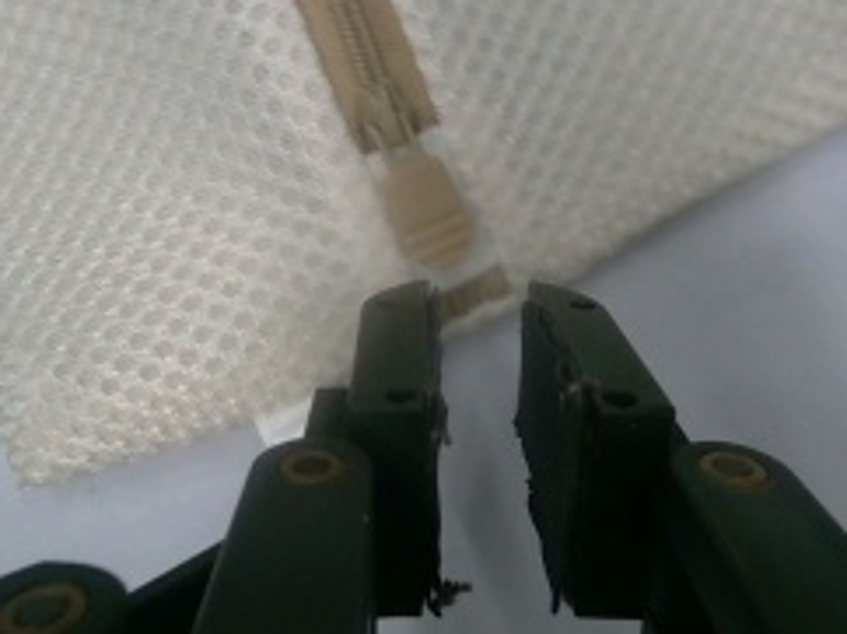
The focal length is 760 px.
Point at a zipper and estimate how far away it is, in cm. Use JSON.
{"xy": [379, 85], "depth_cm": 13.6}
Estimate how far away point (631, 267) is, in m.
0.14
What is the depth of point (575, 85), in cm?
13.5
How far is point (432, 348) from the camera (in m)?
0.09
